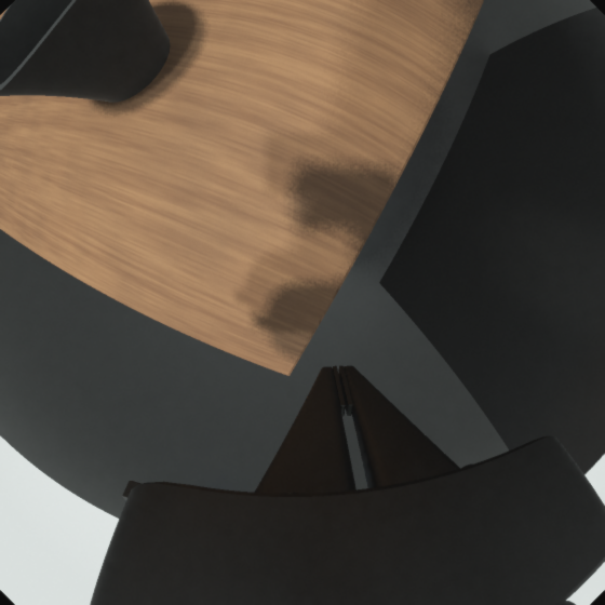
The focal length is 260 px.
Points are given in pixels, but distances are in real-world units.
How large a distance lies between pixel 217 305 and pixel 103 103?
0.540 ft

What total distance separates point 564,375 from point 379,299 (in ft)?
2.22

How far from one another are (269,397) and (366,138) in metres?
1.04

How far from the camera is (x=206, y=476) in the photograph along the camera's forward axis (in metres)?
1.31

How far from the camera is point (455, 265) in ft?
1.64

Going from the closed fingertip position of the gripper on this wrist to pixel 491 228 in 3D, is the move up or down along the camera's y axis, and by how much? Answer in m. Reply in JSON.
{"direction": "up", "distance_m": 0.178}

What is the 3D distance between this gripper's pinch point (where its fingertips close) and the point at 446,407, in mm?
1344

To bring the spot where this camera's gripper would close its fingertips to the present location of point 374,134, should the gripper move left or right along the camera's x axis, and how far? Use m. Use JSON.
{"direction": "right", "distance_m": 0.026}

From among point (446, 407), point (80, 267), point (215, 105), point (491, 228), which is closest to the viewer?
point (215, 105)

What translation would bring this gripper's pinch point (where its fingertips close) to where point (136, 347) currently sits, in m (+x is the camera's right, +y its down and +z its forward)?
(-0.703, 0.159, 0.817)

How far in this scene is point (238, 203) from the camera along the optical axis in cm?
13.3

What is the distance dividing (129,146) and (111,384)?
4.339 ft

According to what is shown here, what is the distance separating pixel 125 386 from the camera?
1.00 metres

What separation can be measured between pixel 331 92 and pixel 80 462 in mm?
2918

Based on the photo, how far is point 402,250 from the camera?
764 millimetres

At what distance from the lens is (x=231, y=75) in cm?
10.2

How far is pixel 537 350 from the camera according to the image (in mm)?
250

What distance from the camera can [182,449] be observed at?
1.19 meters

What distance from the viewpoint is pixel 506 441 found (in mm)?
238

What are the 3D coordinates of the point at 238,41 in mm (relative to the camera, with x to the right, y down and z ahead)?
(-37, -150, 92)

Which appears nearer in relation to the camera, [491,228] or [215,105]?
[215,105]

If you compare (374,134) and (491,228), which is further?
(491,228)

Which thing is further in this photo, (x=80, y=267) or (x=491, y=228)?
(x=491, y=228)

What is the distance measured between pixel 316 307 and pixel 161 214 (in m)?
0.11

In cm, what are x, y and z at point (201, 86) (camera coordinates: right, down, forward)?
(-5.7, -12.2, 10.3)

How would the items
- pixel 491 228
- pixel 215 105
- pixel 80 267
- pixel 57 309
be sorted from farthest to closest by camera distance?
pixel 57 309
pixel 491 228
pixel 80 267
pixel 215 105

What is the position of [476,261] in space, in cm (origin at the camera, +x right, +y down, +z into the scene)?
(34.9, -8.1, 43.4)
